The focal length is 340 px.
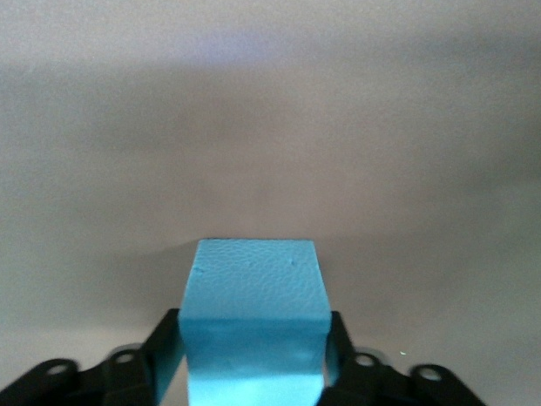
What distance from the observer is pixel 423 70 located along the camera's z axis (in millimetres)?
134

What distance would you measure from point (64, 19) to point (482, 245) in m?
0.216

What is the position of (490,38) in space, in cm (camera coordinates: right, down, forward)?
(8.4, -6.3, 12.8)

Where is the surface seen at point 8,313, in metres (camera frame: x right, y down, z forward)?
(-0.156, 0.066, 0.201)

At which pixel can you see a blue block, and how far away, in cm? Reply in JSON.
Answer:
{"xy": [254, 283], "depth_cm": 14.3}

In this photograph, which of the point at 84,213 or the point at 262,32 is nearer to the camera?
the point at 262,32

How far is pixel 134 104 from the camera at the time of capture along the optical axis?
0.459 feet

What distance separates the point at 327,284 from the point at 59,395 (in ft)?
0.436

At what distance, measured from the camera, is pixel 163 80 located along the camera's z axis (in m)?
0.135

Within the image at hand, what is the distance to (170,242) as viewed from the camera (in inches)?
6.90

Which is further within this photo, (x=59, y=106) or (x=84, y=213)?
(x=84, y=213)

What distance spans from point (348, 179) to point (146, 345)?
4.29 inches

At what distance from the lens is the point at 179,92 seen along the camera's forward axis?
0.138 m

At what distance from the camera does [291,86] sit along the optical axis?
0.137 metres

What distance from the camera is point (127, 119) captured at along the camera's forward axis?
143mm

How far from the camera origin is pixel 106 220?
168 mm

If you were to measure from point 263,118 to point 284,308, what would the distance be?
78 mm
